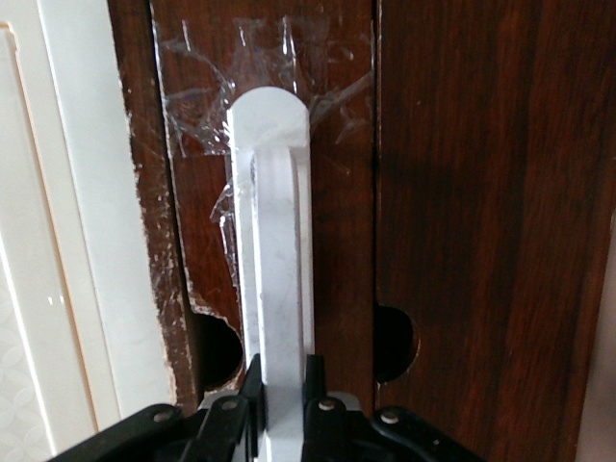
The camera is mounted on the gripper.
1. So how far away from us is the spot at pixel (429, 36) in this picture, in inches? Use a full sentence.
The spot at pixel (429, 36) appears at a camera distance of 5.8 in.
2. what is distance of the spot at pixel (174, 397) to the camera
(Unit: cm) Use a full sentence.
The camera is separated from the spot at pixel (174, 397) by 18.0 cm.
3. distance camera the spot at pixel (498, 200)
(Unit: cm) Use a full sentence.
The distance between the lens and the spot at pixel (498, 200) is 16.8 cm.
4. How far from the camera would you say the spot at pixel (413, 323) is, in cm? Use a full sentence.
The camera sees the spot at pixel (413, 323) at a depth of 18.0 cm.
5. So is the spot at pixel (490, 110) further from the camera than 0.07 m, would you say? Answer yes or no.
Yes
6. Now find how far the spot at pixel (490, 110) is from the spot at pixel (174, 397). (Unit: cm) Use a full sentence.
The spot at pixel (174, 397) and the spot at pixel (490, 110) are 19.5 cm apart.
